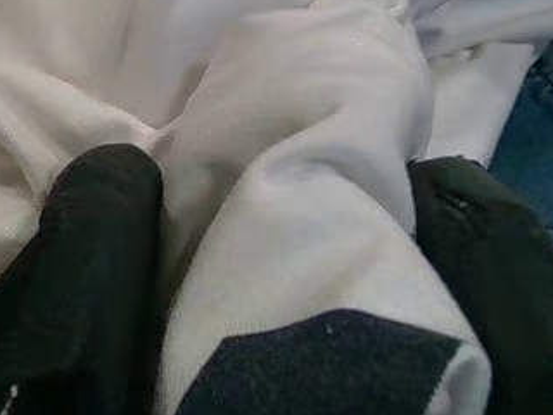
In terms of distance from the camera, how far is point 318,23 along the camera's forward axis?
0.10 meters

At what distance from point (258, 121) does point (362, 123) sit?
0.043 feet

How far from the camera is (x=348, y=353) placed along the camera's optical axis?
0.193ft

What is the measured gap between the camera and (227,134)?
86 millimetres

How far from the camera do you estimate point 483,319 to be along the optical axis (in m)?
0.07

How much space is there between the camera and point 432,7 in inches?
7.69

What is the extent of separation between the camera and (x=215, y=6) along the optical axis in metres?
0.11

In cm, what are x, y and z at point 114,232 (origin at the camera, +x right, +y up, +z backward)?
(-1.6, -0.3, -6.9)

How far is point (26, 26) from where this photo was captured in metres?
0.11

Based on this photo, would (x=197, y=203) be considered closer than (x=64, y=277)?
No

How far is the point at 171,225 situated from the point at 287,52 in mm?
28

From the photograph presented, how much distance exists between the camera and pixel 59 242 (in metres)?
0.07

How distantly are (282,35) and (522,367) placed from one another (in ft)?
0.18

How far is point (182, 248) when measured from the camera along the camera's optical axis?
0.273ft

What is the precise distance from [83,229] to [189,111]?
3.2 centimetres

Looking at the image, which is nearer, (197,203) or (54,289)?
(54,289)

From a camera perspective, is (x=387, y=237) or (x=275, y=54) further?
(x=275, y=54)

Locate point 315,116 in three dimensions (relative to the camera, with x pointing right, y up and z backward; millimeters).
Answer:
(4, 10, -81)

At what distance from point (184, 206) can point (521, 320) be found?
0.04 metres

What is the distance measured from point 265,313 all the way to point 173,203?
0.089 ft

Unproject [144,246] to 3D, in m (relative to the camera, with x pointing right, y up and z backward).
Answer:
(-0.014, -0.004, -0.072)
